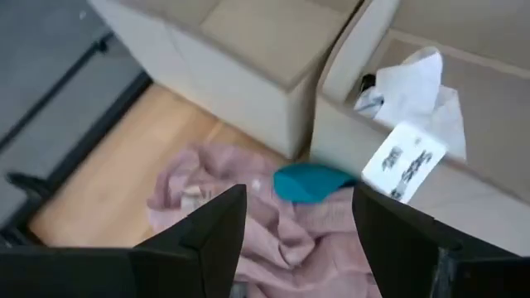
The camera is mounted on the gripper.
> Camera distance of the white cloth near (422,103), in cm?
It's about 32.8 centimeters away.
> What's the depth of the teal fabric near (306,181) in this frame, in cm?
Its depth is about 28.8 centimeters.
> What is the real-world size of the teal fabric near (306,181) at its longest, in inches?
Somewhere around 3.1 inches.
